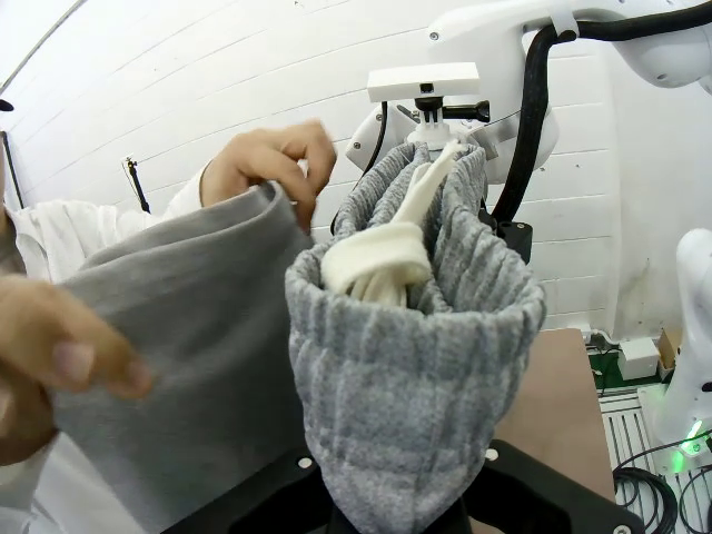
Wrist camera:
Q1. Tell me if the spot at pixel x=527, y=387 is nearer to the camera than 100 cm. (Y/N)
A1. Y

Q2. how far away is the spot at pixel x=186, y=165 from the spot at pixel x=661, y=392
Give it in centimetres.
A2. roughly 221.8 cm

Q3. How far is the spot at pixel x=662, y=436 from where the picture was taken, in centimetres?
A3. roughly 56.6 cm

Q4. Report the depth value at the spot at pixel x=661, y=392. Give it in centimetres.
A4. roughly 66.8 cm

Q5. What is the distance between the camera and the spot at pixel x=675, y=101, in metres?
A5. roughly 1.131 m

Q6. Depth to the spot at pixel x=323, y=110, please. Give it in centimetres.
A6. roughly 169.3 cm

